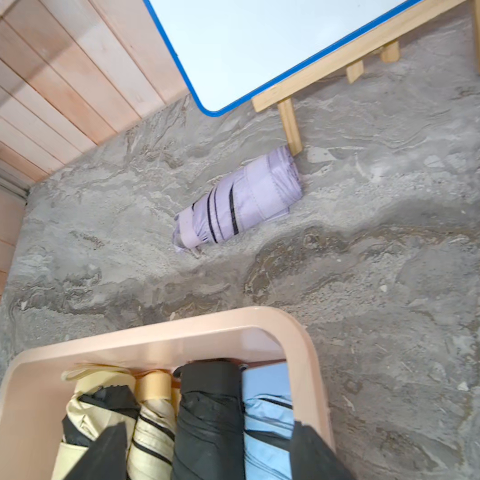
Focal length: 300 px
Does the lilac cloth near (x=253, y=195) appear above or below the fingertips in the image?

above

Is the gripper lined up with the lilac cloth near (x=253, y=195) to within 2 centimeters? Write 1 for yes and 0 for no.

0

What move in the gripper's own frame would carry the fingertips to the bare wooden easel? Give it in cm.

14.4 to the right, 13.5 up, 25.3 forward

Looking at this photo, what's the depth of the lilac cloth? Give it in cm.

34.0

